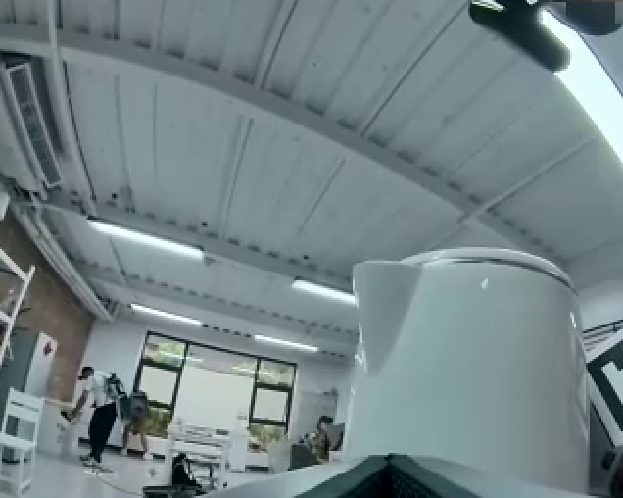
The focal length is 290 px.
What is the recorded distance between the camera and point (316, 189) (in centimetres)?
263.6

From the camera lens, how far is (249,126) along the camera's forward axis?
2.233 meters

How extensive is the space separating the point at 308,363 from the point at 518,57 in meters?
5.620

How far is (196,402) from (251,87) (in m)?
5.264

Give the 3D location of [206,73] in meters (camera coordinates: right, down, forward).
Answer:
(-0.693, -1.109, 1.836)

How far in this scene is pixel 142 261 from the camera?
430.2cm

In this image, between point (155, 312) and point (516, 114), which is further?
point (155, 312)

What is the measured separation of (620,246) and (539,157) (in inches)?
63.22

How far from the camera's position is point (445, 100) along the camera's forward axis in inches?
67.72

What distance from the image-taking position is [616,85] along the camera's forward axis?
0.885 meters

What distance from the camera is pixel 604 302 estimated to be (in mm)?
5588

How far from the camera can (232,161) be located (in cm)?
254.8

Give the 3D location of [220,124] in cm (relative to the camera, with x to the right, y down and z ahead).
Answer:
(-69.8, -93.2, 225.6)

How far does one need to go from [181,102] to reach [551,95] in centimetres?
249.4

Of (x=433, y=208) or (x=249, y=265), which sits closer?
(x=433, y=208)

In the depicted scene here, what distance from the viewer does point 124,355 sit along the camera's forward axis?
5395mm

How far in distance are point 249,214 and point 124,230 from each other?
1275mm

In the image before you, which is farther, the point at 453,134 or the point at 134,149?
the point at 134,149

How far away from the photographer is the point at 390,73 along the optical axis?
1.687 metres

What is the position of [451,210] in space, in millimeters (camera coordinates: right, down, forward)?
(1078, -333, 2169)

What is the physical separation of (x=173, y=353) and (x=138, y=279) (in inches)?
65.20

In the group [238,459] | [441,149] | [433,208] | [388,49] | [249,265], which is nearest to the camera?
[388,49]

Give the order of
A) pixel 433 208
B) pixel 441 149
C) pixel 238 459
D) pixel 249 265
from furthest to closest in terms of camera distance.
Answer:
pixel 238 459, pixel 249 265, pixel 433 208, pixel 441 149
